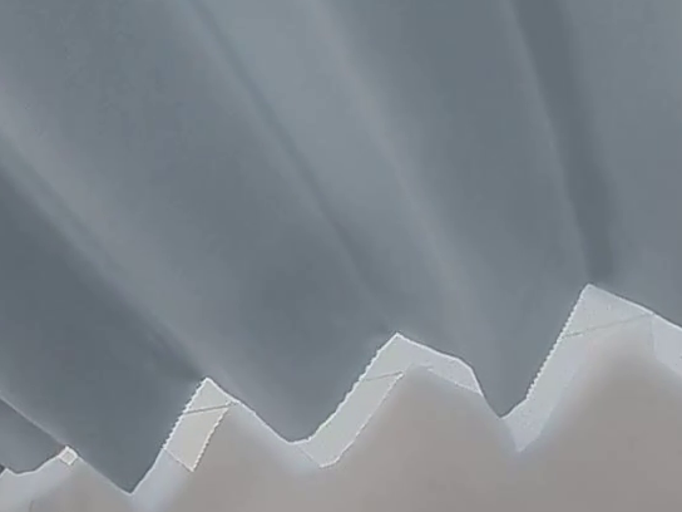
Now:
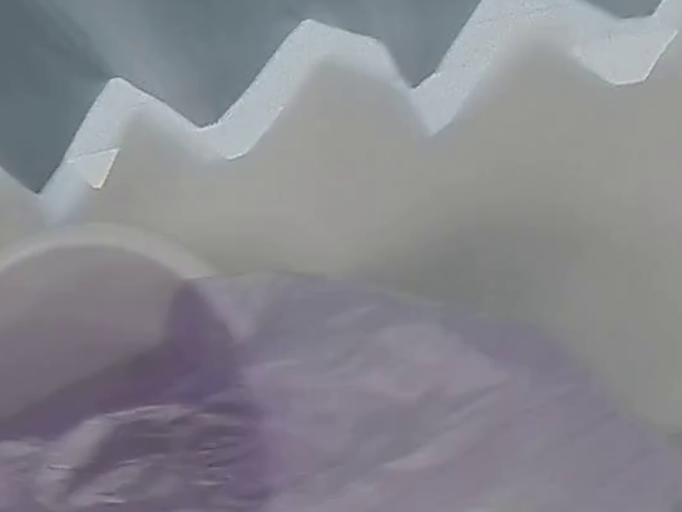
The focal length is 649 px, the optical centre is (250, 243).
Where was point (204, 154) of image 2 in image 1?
[295, 465]
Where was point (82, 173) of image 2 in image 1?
[172, 475]
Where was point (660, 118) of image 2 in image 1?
out of view
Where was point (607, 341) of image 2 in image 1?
out of view
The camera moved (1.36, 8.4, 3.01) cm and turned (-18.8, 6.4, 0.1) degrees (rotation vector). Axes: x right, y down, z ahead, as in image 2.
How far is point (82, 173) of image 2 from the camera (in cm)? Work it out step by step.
Match in image 1: (172, 475)
Lens distortion: too large to triangulate
Depth ~ 65.3 cm
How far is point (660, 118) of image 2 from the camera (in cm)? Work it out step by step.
Match in image 1: out of view, so can't triangulate
Depth ~ 40.5 cm
